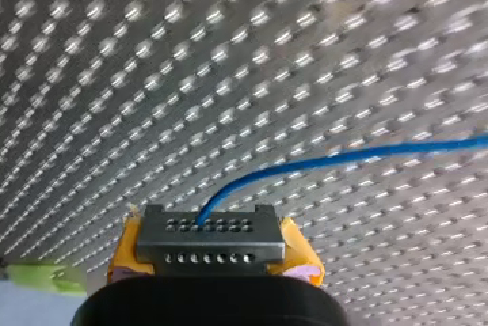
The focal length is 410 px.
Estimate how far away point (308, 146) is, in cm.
23.0
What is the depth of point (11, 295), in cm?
51.3
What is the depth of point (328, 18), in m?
0.175
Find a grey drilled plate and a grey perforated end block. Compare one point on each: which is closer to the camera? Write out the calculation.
Grey drilled plate: pixel (98, 105), depth: about 24.5 cm
Grey perforated end block: pixel (229, 247), depth: about 11.0 cm
Compare the depths: 11.0 < 24.5
Answer: grey perforated end block
